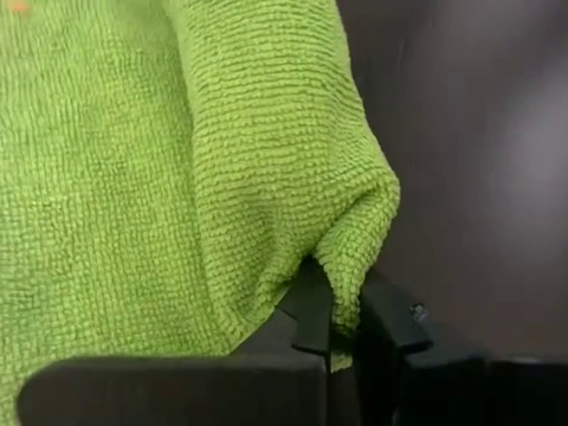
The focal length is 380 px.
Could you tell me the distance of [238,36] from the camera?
103 mm

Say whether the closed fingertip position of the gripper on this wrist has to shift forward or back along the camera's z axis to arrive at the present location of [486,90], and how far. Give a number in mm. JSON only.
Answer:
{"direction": "forward", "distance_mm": 52}

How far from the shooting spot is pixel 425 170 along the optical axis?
141 millimetres

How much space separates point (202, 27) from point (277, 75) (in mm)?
27

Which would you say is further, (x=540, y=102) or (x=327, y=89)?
(x=540, y=102)

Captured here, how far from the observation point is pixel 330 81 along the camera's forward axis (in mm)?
101

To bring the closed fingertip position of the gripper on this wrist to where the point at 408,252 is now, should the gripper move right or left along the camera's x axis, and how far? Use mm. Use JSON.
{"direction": "right", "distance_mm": 28}

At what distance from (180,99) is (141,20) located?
0.034m

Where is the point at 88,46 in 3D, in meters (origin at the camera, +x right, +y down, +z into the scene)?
(-0.064, -0.055, 0.128)

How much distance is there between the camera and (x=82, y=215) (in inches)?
4.40

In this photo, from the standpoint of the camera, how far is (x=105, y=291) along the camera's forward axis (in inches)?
4.22

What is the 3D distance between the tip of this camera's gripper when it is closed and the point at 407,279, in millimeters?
31

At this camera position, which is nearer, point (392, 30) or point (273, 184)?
point (273, 184)

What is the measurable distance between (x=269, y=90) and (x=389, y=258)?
0.067 meters

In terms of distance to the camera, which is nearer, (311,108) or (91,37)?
(311,108)

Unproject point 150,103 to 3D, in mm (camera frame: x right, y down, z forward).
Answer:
(-43, -35, 126)

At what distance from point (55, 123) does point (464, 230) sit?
14.0 centimetres

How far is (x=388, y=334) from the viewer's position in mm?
64

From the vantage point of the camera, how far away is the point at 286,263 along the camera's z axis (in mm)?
100

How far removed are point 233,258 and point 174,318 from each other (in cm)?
2.5

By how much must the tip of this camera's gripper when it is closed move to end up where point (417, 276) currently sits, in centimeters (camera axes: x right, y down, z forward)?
(3.0, 0.1, 1.8)

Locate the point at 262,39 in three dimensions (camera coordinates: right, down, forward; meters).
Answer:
(-0.006, -0.046, 0.102)

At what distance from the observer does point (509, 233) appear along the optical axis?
13.9 cm

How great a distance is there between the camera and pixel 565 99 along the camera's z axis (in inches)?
6.66

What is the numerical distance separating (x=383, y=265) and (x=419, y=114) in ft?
0.212
